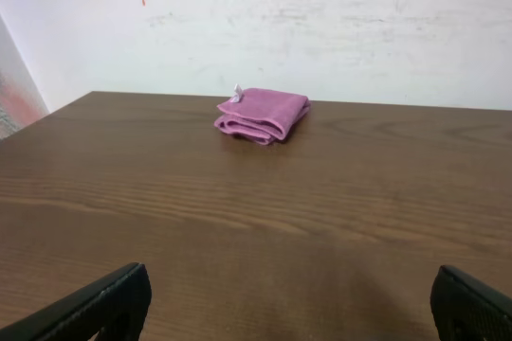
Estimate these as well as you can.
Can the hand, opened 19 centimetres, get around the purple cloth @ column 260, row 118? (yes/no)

Yes.

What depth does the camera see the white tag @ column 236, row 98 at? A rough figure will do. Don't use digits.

Fifty centimetres.

